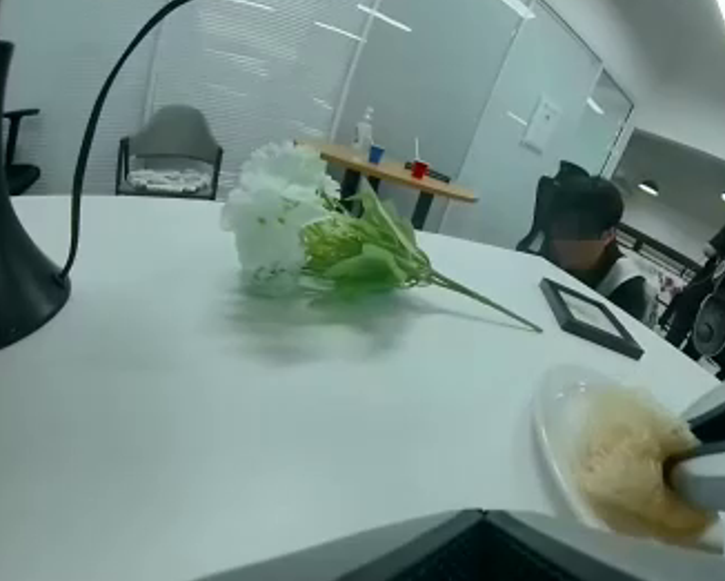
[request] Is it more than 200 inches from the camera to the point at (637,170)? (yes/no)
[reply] no
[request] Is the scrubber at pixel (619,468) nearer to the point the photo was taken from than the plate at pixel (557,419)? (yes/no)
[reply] yes
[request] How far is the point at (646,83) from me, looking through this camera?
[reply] approximately 261.9 centimeters
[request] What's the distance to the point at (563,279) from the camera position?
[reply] approximately 52.9 centimeters
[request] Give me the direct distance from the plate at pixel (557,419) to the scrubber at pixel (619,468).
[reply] approximately 8.2 centimeters
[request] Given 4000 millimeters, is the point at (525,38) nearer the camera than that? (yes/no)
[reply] yes
